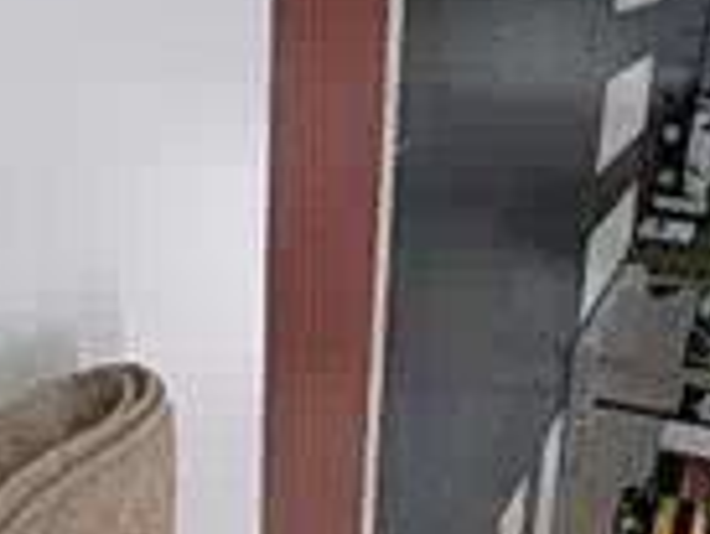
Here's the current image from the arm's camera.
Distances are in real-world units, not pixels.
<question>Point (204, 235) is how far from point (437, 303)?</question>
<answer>3.471m</answer>
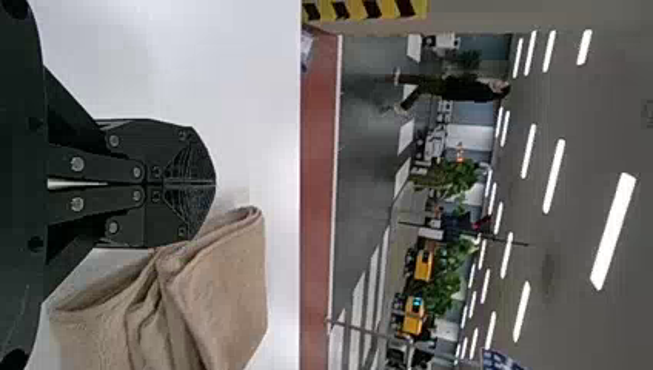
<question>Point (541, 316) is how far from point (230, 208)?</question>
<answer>6.464m</answer>
